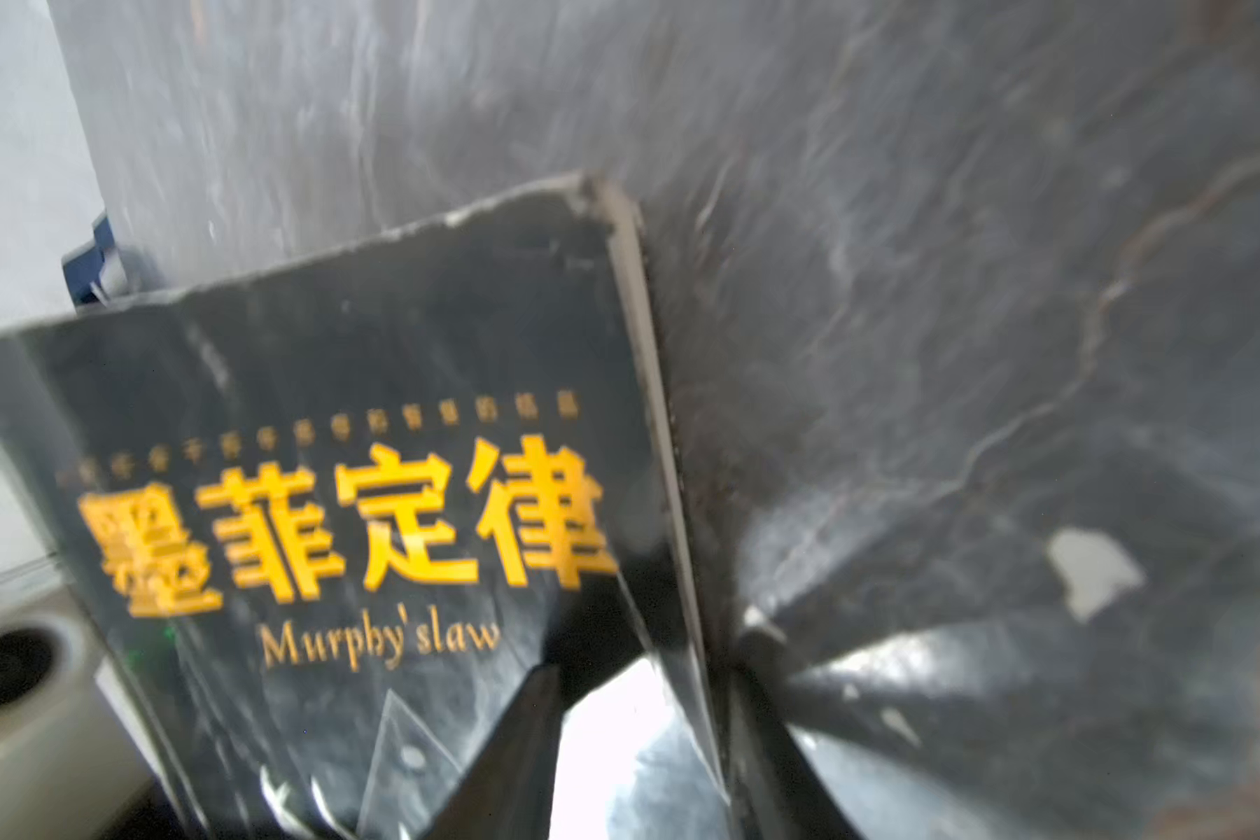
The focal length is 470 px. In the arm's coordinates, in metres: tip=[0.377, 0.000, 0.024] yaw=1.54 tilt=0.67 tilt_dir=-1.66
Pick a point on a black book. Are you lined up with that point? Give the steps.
Black book: at (347, 465)
Spot straight below the gripper: (640, 688)
Error right in the picture ≈ -0.054 m
Error up in the picture ≈ 0.039 m
Picture right, in the arm's axes = (cos(yaw), sin(yaw)) = (cos(1.54), sin(1.54)) = (0.031, 1.000)
Picture up, in the arm's axes = (-sin(yaw), cos(yaw)) = (-1.000, 0.031)
Move = error right × picture right + error up × picture up = -0.054 × (0.031, 1.000) + 0.039 × (-1.000, 0.031) = (-0.041, -0.053) m
Target = tip + move = (0.377, 0.000) + (-0.041, -0.053) = (0.336, -0.053) m
Distance to move = √((-0.041)² + (-0.053)²) = 0.067 m
Lined up (within 0.02 m)? 0.067 ≥ 0.02, so no
